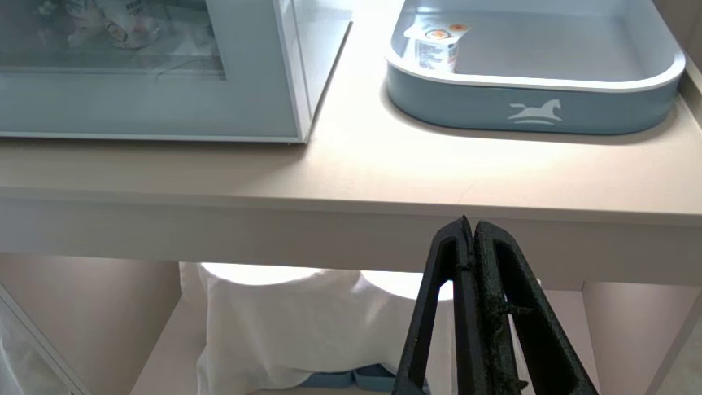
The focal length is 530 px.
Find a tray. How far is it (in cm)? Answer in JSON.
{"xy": [569, 59], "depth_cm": 70.1}
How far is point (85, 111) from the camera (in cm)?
51.4
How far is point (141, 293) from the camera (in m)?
0.914
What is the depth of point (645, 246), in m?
0.511
